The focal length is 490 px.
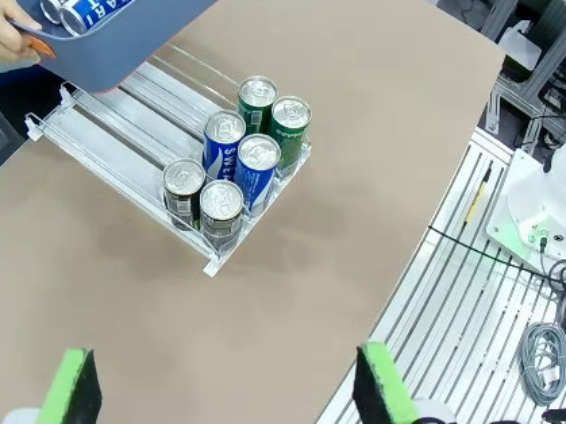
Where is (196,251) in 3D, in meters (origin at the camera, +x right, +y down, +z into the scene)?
(-0.119, 0.056, 0.666)

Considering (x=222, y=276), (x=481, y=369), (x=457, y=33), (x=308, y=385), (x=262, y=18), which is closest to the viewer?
(x=308, y=385)

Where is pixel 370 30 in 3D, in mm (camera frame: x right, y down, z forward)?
(179, -355, 908)

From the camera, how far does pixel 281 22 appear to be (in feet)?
2.885

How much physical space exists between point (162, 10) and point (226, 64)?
28.0cm

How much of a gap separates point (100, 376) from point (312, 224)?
36.4cm

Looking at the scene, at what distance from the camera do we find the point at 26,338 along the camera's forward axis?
573 millimetres

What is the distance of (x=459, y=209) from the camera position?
919 mm

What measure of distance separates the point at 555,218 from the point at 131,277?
761mm

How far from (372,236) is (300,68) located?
0.328 meters

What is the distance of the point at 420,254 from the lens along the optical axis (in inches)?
33.81

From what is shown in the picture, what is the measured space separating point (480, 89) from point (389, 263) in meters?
0.432

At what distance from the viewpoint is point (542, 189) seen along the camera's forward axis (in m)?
0.839

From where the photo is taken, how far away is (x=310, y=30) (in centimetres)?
88.0

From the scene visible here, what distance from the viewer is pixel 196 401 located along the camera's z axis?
582 millimetres

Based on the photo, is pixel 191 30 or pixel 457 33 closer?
pixel 191 30

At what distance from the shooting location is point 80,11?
0.527 meters

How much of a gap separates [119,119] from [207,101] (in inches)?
5.71

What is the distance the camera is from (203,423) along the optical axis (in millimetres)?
571

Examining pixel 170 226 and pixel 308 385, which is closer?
pixel 308 385

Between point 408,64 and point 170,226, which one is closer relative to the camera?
point 170,226

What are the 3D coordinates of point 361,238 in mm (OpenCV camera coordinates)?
(116, 39, 715)

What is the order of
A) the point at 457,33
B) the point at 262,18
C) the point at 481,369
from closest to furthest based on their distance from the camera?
the point at 481,369, the point at 262,18, the point at 457,33
